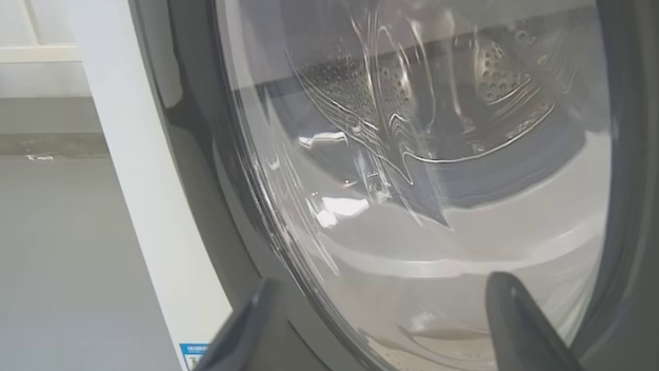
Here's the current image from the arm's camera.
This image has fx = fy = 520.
Looking at this photo, what's the depth of pixel [184, 274]? Use cm. A rough figure will do. Leave out the unit.
55
Depth reading at pixel [42, 52]? Use cm. A rough figure will do. Leave out the unit.
125
Pixel [76, 214] is how far from the camera? Use cm. A rough figure will do. Leave out the unit.
110
Estimate the distance between the camera and pixel [120, 317]. Use cm. A rough figure will do. Leave out the unit.
83
How far back from the lens is pixel [86, 363]? Use cm. A rough figure will do. Leave out the unit.
75
What's the z-distance of pixel [88, 288] from the camera? Use cm. A rough figure will do. Leave out the unit.
90
Quick one: depth of pixel [36, 276]? Use cm. A rough figure will do. Leave out the unit.
93
